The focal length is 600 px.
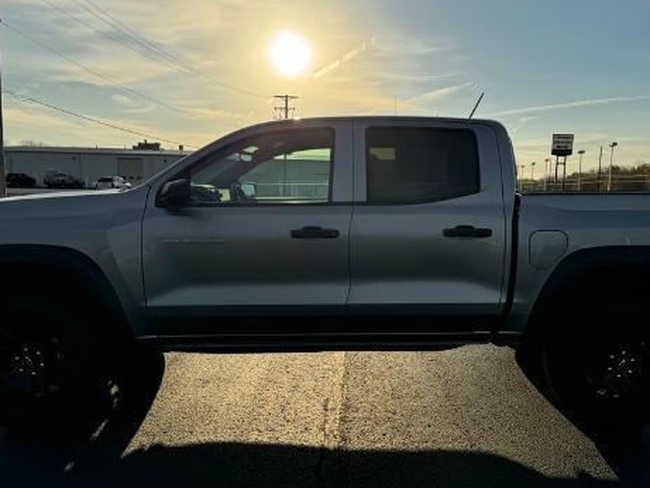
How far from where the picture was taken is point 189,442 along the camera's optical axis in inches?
149

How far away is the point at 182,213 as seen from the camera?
154 inches

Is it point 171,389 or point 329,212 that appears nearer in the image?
point 329,212

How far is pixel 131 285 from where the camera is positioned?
12.8 ft

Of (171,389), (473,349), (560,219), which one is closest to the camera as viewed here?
(560,219)

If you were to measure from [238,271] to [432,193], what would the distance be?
137 cm

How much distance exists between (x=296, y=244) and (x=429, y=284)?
2.94 ft

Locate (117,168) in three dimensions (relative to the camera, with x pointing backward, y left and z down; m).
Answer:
(-77.87, 25.85, -9.37)

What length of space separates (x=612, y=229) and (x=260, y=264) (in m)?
2.30

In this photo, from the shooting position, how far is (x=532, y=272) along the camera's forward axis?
3.82 meters

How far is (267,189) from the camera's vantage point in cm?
414

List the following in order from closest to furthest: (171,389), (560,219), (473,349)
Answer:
(560,219) < (171,389) < (473,349)

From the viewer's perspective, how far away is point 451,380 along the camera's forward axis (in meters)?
4.90

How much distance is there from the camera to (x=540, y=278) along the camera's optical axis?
381 centimetres

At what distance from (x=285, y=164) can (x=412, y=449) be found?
207 cm

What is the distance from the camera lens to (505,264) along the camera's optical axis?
383 cm

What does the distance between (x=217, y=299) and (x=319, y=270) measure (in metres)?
0.68

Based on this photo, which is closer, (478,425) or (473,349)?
(478,425)

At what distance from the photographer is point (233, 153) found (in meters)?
4.12

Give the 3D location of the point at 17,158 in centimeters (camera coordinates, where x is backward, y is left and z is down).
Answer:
(-7614, 3703, -1021)

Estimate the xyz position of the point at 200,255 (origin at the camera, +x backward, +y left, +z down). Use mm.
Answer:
(-3896, 788, 80)

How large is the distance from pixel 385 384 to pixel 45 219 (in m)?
2.76
